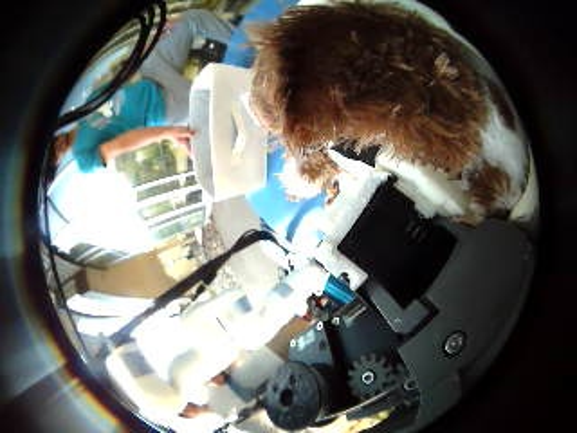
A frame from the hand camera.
In this picture, how far from the camera is the surface at (255, 266)? Reply in plain English. Estimated at 115.3 in.
what depth is the surface at (282, 231) at
Reply in plain English. Looks like 17.6 in.
How far away does the surface at (244, 258) sit from the point where this was shot? Reply in plain English. Around 130.0 in.
